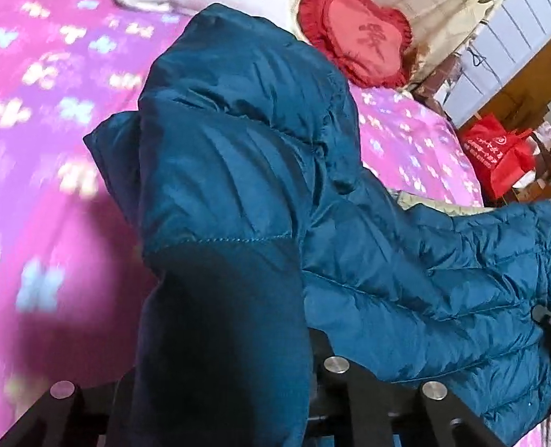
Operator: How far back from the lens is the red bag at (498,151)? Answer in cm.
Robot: Approximately 113.3 centimetres.
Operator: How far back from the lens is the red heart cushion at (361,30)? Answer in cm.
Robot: Approximately 82.3 centimetres.
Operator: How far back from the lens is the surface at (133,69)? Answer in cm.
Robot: Approximately 34.5 centimetres.
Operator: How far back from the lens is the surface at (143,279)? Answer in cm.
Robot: Approximately 22.7 centimetres.
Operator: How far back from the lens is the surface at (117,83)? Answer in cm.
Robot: Approximately 31.6 centimetres.
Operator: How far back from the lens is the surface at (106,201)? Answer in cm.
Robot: Approximately 24.1 centimetres.
